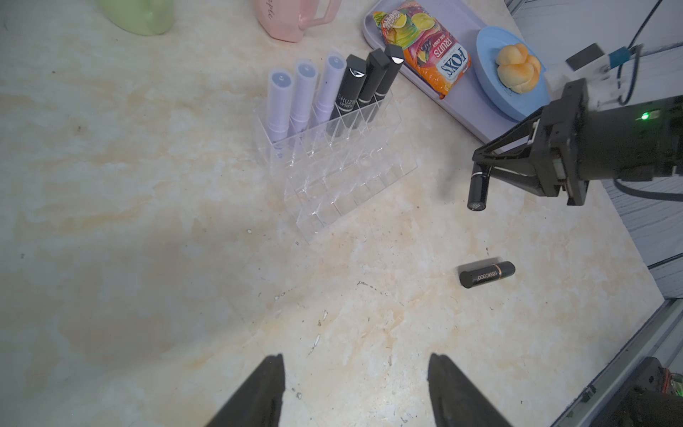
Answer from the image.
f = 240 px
If we only count the gripper's forward direction, how far is the lilac tray at (466,103) from the fingertips?
Answer:
36.9 centimetres along the approach axis.
alignment move for the pink mug at (285,16)?
Answer:
Roughly 7.0 centimetres to the left and 16.2 centimetres up.
wrist cam: the lilac tray at (466,103) above or below the jaws' center line, how far
Answer:
8.0 centimetres up.
